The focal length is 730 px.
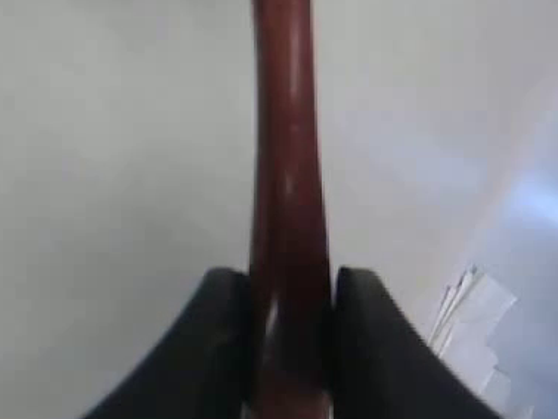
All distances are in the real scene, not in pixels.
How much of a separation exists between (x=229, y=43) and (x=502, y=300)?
0.39 metres

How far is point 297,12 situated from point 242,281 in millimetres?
41

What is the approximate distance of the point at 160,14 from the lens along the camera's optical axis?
8.14 inches

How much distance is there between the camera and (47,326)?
22.7cm

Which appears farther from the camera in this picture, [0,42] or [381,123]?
[381,123]

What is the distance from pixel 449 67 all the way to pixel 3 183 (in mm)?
244

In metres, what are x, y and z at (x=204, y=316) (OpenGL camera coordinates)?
(-0.010, -0.014, -0.099)

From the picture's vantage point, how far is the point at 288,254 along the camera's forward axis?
0.10 m

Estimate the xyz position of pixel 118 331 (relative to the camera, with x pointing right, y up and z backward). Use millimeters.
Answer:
(-54, -41, -254)

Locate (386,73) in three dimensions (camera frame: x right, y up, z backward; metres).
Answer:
(0.048, 0.061, -0.320)

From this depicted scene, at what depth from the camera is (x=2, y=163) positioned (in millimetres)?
189

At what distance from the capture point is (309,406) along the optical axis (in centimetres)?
11.4

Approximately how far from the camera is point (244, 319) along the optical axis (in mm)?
106

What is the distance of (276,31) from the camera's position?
98 millimetres

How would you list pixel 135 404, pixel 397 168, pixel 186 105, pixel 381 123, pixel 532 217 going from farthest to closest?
1. pixel 532 217
2. pixel 397 168
3. pixel 381 123
4. pixel 186 105
5. pixel 135 404

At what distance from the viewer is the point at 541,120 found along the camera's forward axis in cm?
51.0

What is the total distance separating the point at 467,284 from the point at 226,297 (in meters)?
0.43

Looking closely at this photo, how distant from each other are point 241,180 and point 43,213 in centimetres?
8.3

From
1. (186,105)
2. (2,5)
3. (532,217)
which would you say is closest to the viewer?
(2,5)

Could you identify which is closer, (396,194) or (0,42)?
(0,42)

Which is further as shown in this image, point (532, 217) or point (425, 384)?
point (532, 217)

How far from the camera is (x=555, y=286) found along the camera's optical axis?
2.478 feet
